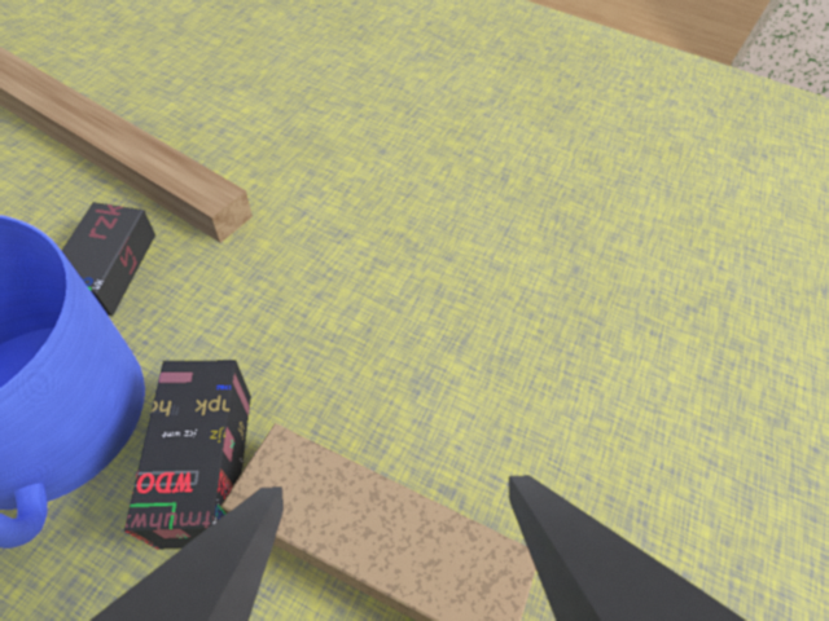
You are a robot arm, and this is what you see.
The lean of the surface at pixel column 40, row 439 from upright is 1°.
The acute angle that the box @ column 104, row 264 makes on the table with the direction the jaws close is 80°.
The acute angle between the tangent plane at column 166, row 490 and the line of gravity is 90°.
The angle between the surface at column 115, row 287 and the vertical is 0°.
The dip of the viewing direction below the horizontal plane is 56°.
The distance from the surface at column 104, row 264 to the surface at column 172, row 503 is 0.145 m.
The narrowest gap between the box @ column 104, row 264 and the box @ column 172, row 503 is 0.068 m.
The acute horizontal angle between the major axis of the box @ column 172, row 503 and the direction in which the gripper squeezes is 90°.
